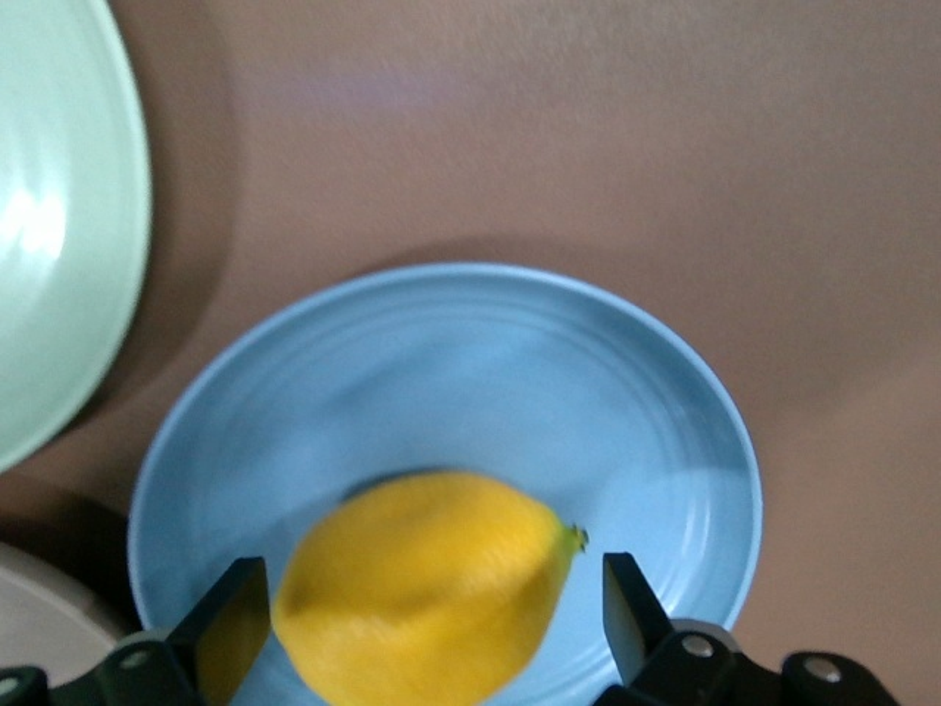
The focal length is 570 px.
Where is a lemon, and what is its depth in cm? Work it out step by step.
Pixel: (428, 578)
Edge pixels: (300, 544), (539, 645)
Apparent size = sqrt((539 - 300)**2 + (645 - 544)**2) = 259 px
Actual size ~ 7.7 cm
Depth = focal length * actual size / apparent size = 570 * 7.7 / 259 = 16.9 cm
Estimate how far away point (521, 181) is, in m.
0.170
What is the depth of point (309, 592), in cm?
16.1
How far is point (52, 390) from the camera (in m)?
0.160
